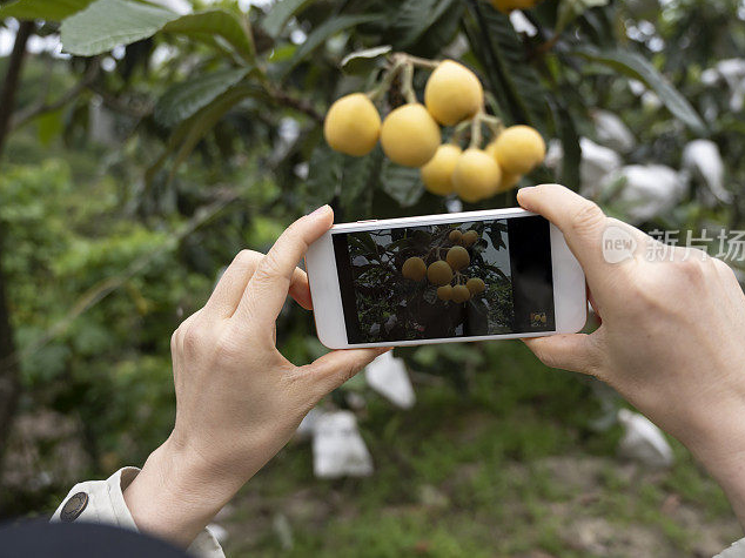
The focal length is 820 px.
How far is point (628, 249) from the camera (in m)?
0.362
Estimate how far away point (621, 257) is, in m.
0.360
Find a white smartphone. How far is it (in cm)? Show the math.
Position in the image: (444, 281)
Edges: (310, 286), (583, 274)
Size in the image = sqrt((583 - 310)**2 + (286 - 274)**2) = 273 px
Actual size ~ 14.5 cm
Distance from the camera = focal length * actual size / size in the image = 820 * 14.5 / 273 = 43.6 cm
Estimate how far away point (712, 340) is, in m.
0.343
